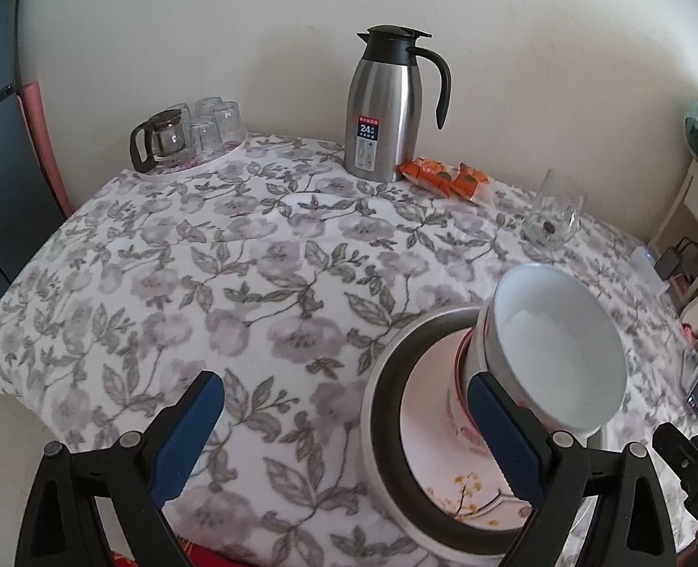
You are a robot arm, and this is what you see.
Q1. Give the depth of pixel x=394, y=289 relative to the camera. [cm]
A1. About 36.1 cm

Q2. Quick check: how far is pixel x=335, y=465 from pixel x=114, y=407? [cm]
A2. About 23.3 cm

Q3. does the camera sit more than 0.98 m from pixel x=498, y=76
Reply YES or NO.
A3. NO

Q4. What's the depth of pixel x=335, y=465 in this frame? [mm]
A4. About 230 mm

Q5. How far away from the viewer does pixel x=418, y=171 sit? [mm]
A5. About 490 mm

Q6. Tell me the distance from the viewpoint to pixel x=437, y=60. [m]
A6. About 0.364 m

